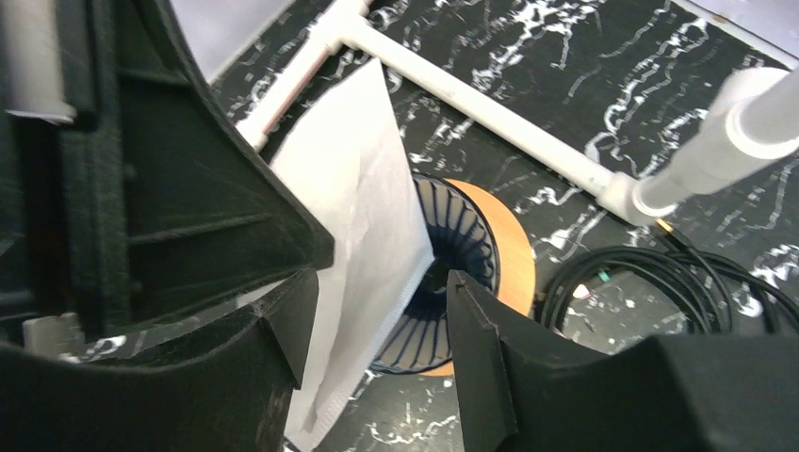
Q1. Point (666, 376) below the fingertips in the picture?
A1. Yes.

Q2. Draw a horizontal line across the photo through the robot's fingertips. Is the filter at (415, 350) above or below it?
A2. The filter at (415, 350) appears below the robot's fingertips in the photo.

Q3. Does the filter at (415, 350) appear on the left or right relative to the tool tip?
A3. It's right for the filter at (415, 350).

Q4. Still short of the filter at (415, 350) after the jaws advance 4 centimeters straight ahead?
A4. No

